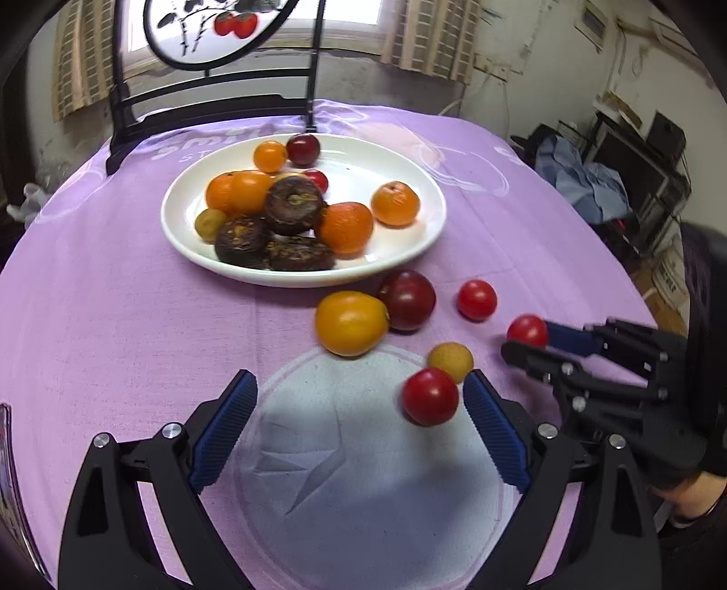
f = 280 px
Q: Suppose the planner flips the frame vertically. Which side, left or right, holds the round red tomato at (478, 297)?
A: right
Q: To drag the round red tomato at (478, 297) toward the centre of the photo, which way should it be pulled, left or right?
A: left
